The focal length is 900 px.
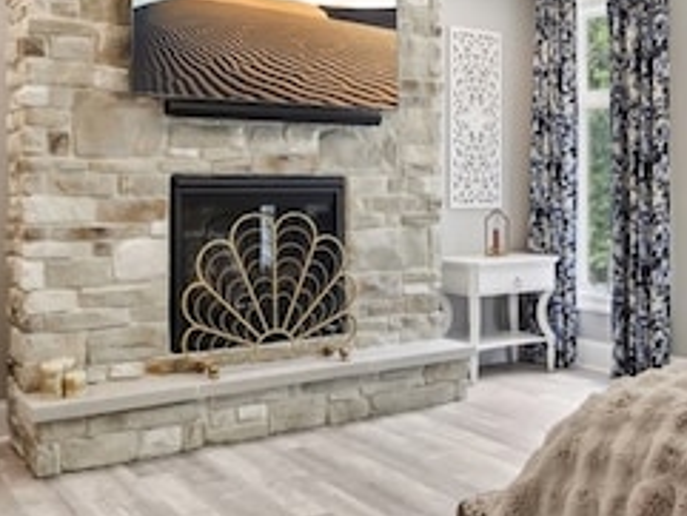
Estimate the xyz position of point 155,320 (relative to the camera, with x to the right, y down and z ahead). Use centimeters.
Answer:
(-81, 27, 414)

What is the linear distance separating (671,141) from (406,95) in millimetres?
1475

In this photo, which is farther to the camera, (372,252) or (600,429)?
(372,252)

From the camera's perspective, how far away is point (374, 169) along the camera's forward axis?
469cm

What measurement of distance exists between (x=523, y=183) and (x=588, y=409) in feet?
14.5

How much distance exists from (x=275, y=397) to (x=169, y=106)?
1375mm

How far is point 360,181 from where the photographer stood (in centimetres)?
465

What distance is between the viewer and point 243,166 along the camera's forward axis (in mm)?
4337

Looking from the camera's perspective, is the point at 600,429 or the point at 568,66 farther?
the point at 568,66

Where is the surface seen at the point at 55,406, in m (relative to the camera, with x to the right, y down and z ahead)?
(-1.07, 0.56, 3.66)

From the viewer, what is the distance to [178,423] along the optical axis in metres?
3.94

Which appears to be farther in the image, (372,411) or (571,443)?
(372,411)

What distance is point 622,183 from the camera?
5012 mm

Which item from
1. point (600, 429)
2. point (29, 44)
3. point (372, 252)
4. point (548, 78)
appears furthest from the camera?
point (548, 78)

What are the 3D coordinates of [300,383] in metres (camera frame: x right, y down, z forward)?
(-0.17, 0.56, 4.18)

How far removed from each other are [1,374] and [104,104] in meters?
1.29

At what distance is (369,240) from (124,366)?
1.35 m

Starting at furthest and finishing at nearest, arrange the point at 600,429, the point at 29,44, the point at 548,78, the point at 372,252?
the point at 548,78
the point at 372,252
the point at 29,44
the point at 600,429

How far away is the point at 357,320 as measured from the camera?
184 inches

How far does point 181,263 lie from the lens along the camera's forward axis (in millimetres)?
4260

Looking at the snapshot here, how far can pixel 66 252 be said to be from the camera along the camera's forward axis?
392cm

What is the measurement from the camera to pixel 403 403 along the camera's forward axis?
448 cm

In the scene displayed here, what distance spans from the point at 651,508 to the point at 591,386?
12.6ft
